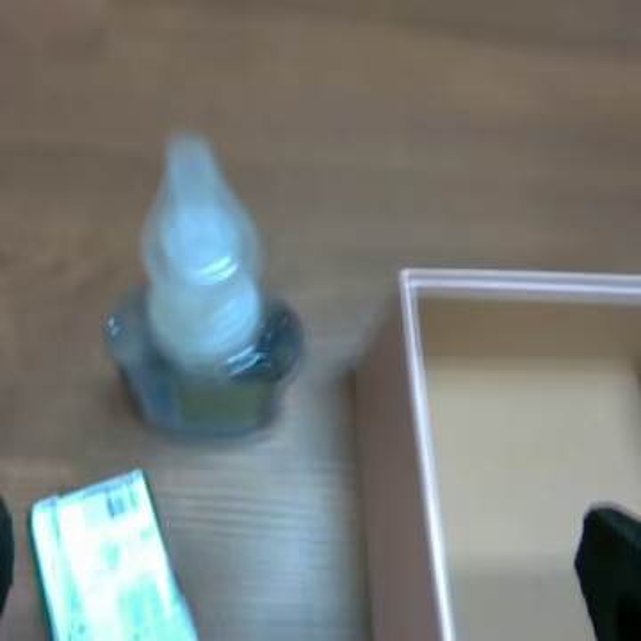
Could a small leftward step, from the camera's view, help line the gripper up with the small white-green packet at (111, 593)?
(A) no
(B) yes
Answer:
(B)
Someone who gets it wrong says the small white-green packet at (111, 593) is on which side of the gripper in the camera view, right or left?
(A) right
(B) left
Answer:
(A)
